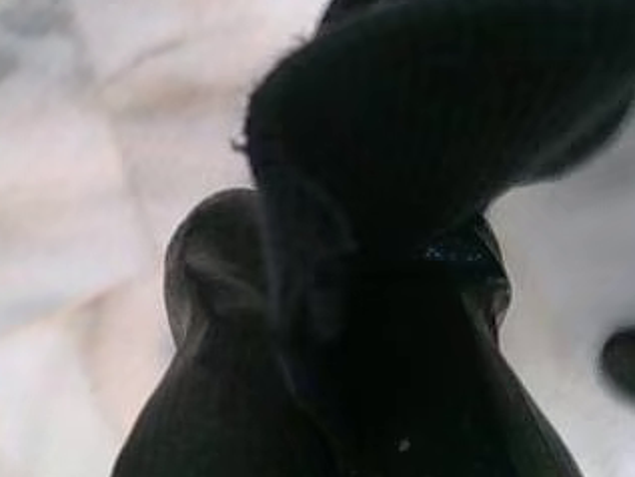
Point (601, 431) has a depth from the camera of 0.660 metres.
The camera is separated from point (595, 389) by 0.665 metres.
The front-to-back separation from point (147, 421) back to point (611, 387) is 0.585 metres.
